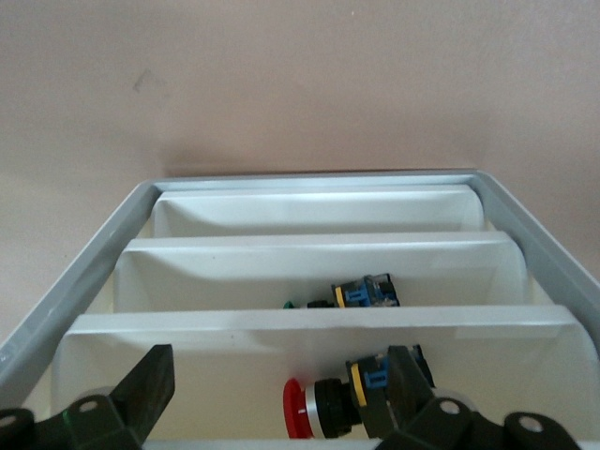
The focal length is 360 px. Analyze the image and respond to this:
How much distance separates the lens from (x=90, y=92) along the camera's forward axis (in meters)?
0.27

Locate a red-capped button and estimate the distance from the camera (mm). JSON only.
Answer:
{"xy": [352, 398], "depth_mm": 181}

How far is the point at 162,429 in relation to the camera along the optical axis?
8.92 inches

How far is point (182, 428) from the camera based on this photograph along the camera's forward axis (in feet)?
0.74

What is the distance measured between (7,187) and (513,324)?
0.40 meters

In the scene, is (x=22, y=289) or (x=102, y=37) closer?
(x=102, y=37)

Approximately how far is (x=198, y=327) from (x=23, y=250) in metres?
0.29

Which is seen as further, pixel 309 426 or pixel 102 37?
pixel 102 37

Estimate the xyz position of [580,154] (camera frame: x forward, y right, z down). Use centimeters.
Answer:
(28.8, 22.2, -6.0)

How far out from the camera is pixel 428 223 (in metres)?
0.30

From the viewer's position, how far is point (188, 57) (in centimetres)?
25.4

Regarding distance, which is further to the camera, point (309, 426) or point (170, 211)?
point (170, 211)

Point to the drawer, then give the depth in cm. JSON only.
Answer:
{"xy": [319, 328], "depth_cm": 17.5}

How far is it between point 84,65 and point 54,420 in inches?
9.70

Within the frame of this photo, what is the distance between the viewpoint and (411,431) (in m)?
0.09

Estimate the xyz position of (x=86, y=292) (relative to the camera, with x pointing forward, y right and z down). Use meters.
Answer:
(0.201, -0.120, 0.035)

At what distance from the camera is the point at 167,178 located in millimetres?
302

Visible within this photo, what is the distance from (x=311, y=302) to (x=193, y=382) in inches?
3.71

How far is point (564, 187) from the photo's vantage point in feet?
1.00
